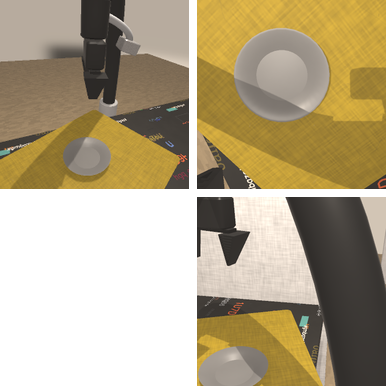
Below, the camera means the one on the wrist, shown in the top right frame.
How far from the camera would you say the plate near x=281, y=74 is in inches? 13.0 inches
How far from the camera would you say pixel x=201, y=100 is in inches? 13.6 inches
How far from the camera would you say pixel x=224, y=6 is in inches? 12.0 inches
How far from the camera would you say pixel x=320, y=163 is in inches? 15.0 inches
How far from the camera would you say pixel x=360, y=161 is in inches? 15.0 inches
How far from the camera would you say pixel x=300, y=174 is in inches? 15.3 inches
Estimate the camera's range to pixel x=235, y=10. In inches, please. 12.1 inches
